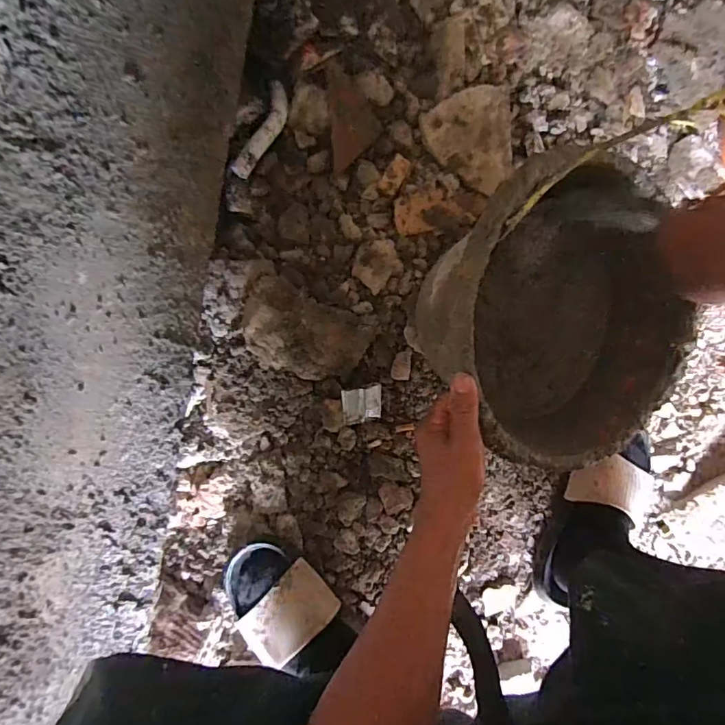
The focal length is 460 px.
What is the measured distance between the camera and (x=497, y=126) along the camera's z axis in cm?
58.3

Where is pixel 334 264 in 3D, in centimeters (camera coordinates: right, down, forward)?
(-3.2, -12.2, 58.2)

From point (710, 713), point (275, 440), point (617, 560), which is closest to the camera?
point (710, 713)

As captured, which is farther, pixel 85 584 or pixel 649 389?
pixel 85 584

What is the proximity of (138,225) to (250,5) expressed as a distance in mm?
262

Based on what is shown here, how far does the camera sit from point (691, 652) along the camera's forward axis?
1.062ft

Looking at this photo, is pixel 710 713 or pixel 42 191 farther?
pixel 42 191

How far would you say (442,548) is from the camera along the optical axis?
34.4cm

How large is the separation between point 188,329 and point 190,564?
30.1cm

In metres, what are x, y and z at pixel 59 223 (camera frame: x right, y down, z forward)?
(-0.296, -0.138, 0.487)

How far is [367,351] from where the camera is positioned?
1.932 ft

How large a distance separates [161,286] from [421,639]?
409mm

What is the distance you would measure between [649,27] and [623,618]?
72.4cm

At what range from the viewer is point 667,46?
1.936 feet

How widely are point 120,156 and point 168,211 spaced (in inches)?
2.80

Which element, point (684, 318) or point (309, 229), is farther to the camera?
point (309, 229)

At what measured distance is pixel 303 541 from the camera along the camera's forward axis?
59.4 cm

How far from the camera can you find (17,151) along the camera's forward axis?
0.476 m

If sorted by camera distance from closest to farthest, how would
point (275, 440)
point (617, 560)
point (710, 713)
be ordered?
1. point (710, 713)
2. point (617, 560)
3. point (275, 440)

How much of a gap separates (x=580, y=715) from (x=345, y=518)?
12.55 inches

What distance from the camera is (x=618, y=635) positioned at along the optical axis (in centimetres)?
36.5

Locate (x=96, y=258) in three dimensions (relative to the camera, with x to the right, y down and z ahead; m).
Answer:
(-0.264, -0.105, 0.491)

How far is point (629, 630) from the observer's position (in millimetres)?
361
